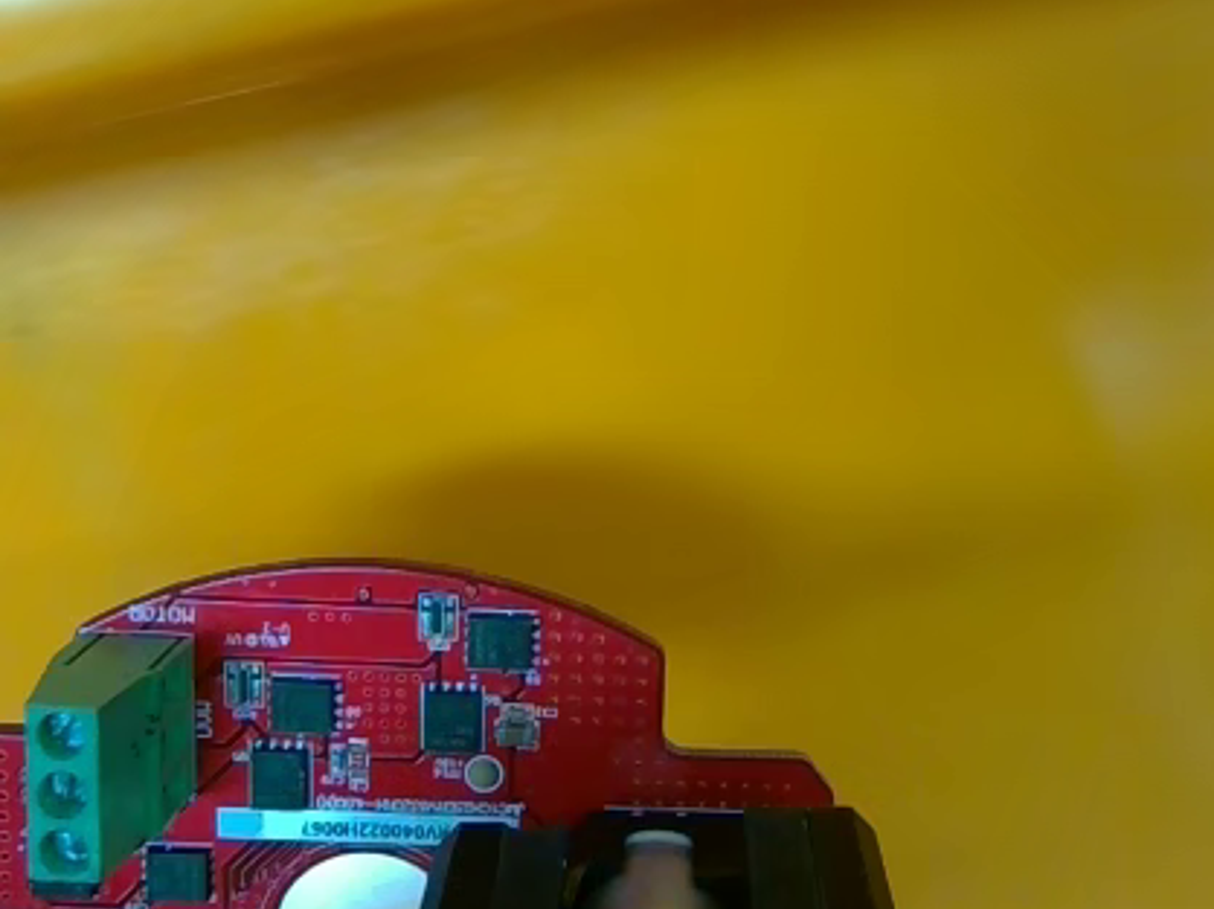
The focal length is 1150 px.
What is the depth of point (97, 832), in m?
0.094
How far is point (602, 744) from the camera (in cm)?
10.8
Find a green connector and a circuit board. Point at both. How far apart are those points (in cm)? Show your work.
Green connector: at (108, 744), depth ≈ 9.5 cm
Circuit board: at (312, 712), depth ≈ 10.7 cm
Gap in the image plane ≈ 1.4 cm
Depth gap = 10.7 - 9.5 = 1.2 cm
Straight-line distance = √(gap in the image plane² + depth gap²) = √(1.4² + 1.2²) = 1.8 cm
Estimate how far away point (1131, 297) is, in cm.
13.3
